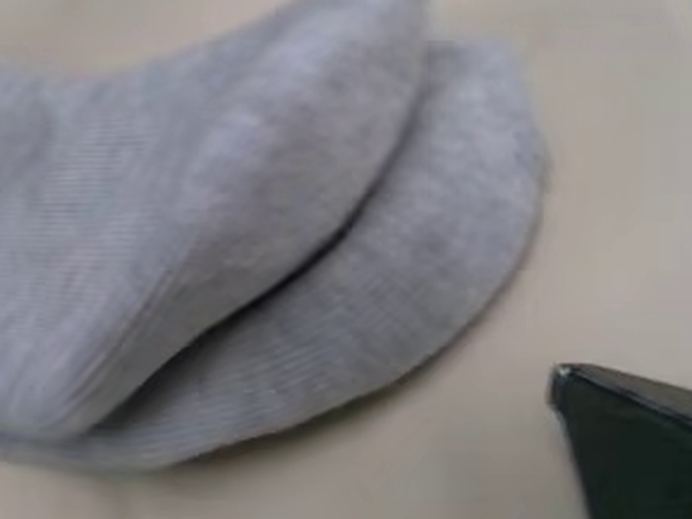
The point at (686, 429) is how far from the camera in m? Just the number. 0.080
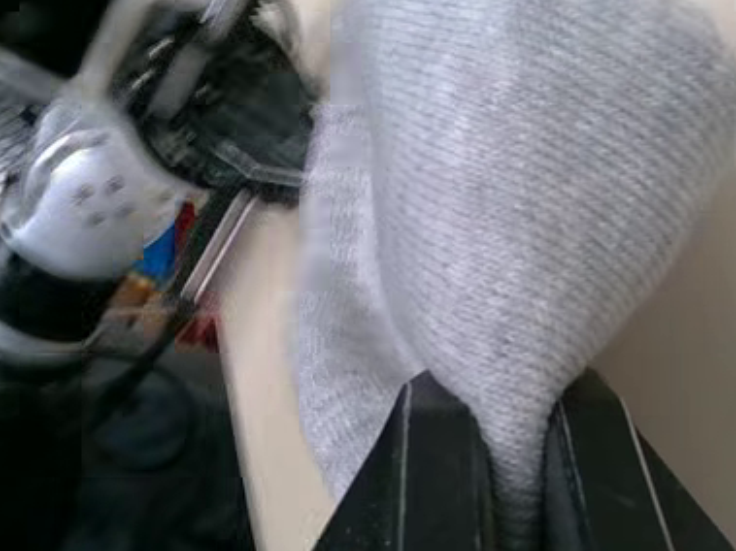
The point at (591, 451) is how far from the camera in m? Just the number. 0.064
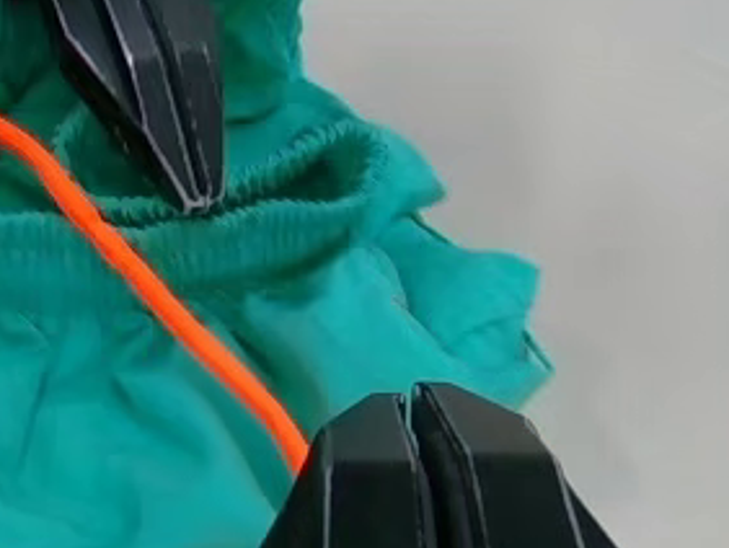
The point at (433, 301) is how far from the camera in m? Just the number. 0.221
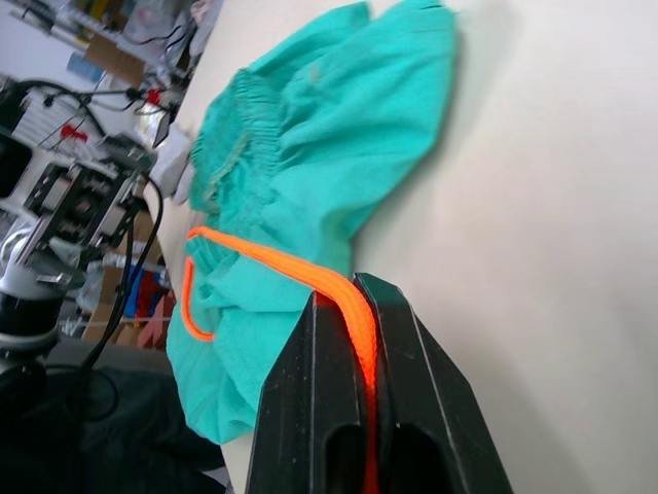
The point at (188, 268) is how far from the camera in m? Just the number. 0.316
